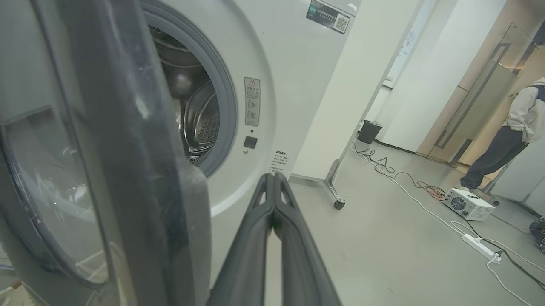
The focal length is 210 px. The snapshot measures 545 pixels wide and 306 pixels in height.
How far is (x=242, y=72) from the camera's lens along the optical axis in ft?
1.059

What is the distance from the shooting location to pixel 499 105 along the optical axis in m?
2.871

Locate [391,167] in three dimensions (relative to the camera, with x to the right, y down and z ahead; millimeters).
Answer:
(1263, 207, 2186)

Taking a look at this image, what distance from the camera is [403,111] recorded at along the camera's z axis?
294.1 cm

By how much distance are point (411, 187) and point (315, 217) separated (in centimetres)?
135.9

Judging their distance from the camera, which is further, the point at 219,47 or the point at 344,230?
the point at 344,230

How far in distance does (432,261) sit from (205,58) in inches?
52.27

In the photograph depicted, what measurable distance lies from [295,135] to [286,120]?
3.5cm

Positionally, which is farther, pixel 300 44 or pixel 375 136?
pixel 375 136

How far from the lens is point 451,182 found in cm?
239.3

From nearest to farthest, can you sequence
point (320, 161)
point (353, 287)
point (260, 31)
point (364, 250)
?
point (260, 31) → point (353, 287) → point (364, 250) → point (320, 161)

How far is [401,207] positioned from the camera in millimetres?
1429

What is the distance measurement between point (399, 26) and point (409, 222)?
1116 mm

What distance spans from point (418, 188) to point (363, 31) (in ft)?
5.318

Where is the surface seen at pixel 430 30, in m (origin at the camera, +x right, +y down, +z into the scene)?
(2.083, -1.542, 2.640)

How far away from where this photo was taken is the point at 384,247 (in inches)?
38.60

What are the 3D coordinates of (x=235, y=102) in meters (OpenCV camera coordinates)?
(-0.059, -0.076, 0.346)

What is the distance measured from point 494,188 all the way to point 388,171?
195.4 cm

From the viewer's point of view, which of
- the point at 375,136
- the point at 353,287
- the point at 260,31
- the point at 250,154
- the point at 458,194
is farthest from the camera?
the point at 375,136

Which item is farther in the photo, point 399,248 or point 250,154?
point 399,248

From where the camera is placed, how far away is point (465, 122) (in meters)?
2.954

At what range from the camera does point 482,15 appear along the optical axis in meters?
2.394

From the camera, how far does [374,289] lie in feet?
2.441
